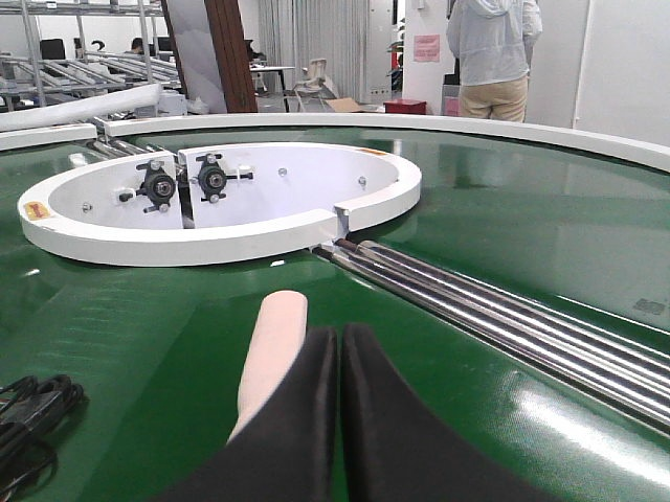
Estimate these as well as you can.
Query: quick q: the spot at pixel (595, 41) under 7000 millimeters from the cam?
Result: Yes
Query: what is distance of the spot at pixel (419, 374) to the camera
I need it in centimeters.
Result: Approx. 41.8 centimeters
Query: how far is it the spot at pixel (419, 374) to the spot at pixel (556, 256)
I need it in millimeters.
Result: Approx. 315 millimeters
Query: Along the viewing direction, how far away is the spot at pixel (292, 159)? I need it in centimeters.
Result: Approx. 115.1 centimeters
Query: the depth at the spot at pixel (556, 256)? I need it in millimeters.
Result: Approx. 641 millimeters
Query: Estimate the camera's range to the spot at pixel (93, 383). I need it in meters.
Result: Approx. 0.415 meters
